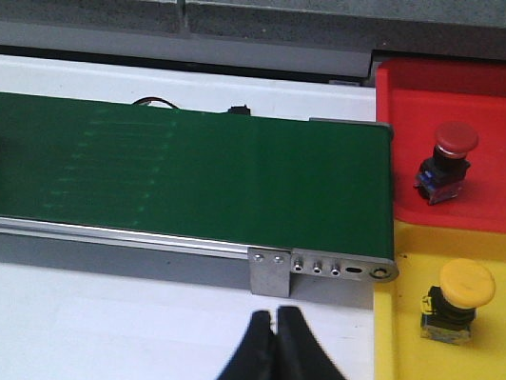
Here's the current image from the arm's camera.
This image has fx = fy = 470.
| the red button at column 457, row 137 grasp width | 4 cm |
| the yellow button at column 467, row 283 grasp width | 4 cm |
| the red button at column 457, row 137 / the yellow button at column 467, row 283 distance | 15 cm |
